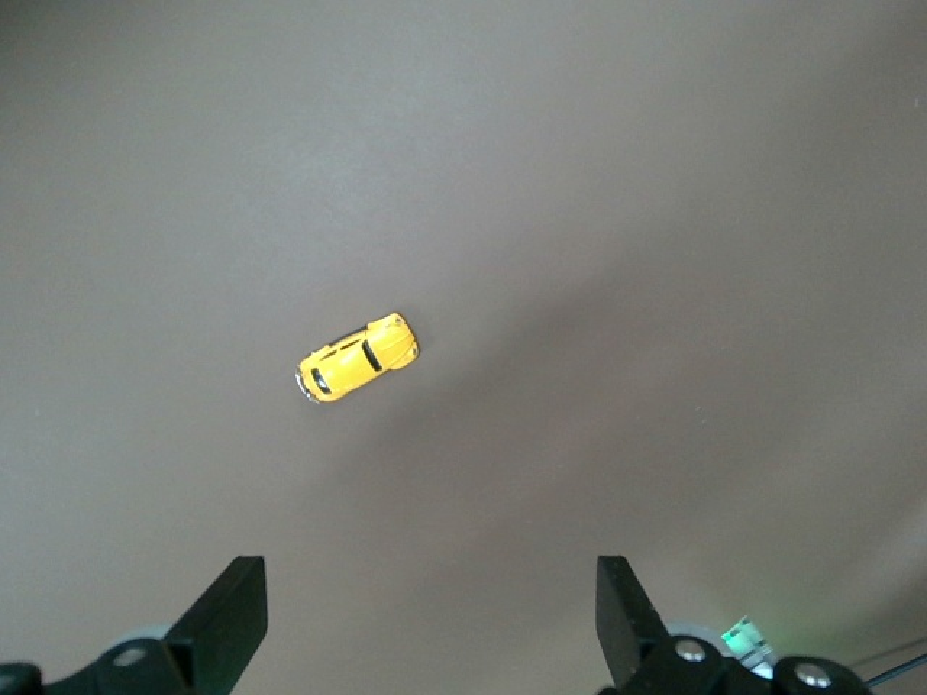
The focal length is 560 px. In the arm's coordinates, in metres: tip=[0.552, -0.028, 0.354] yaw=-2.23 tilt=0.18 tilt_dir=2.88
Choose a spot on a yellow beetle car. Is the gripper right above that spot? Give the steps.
Yellow beetle car: pixel (339, 368)
Going straight down, the gripper lands at: (427, 322)
Gap right in the picture ≈ -0.077 m
Gap up in the picture ≈ -0.031 m
Picture right, in the arm's axes = (cos(yaw), sin(yaw)) = (cos(-2.23), sin(-2.23)) = (-0.612, -0.790)
Picture up, in the arm's axes = (-sin(yaw), cos(yaw)) = (0.790, -0.612)
Move = gap right * picture right + gap up * picture up = -0.077 * (-0.612, -0.790) + (-0.031) * (0.790, -0.612) = (0.023, 0.080) m
New position = tip + move = (0.552, -0.028) + (0.023, 0.080) = (0.575, 0.052) m
Distance to move = sqrt(0.023^2 + 0.080^2) = 0.083 m
Lined up (within 0.02 m)? 0.083 >= 0.02, so no
